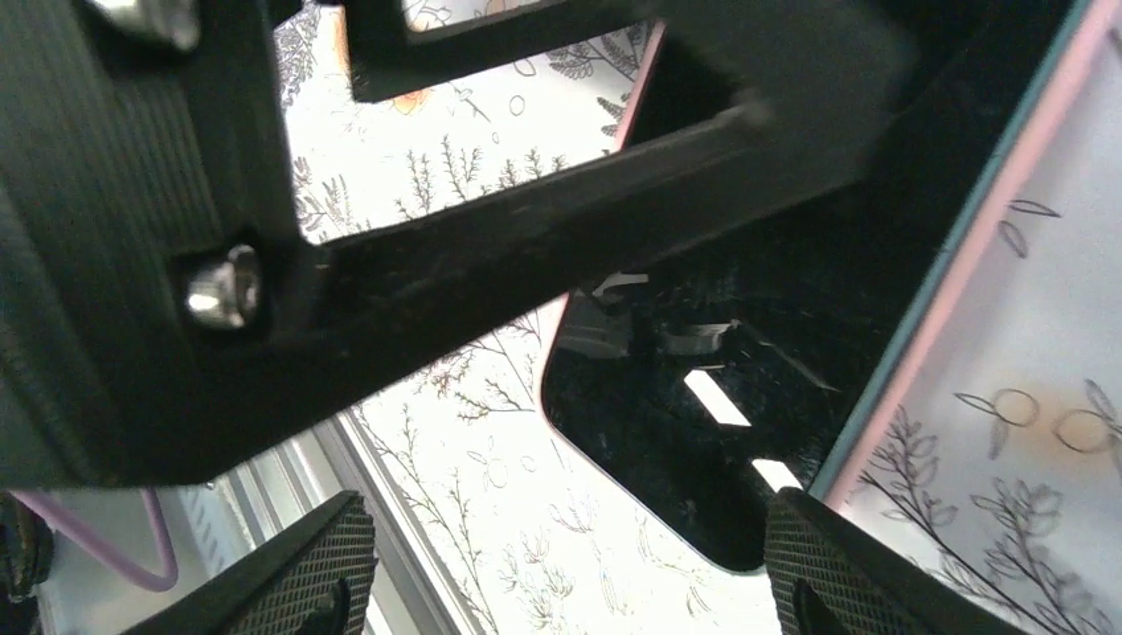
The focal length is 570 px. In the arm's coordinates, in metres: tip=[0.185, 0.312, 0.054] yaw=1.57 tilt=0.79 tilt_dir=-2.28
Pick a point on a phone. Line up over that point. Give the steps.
Phone: at (727, 349)
Where the gripper would land: (675, 483)
Gap right in the picture ≈ 0.013 m
Gap up in the picture ≈ 0.029 m
Picture right, in the arm's axes = (cos(yaw), sin(yaw)) = (cos(1.57), sin(1.57)) = (0.001, 1.000)
Picture up, in the arm's axes = (-sin(yaw), cos(yaw)) = (-1.000, 0.001)
Move = gap right × picture right + gap up × picture up = 0.013 × (0.001, 1.000) + 0.029 × (-1.000, 0.001) = (-0.029, 0.013) m
Goal = tip + move = (0.185, 0.312) + (-0.029, 0.013) = (0.156, 0.325) m
Distance to move = √((-0.029)² + 0.013²) = 0.032 m
Lined up to begin with (within 0.02 m)? 0.032 ≥ 0.02, so no
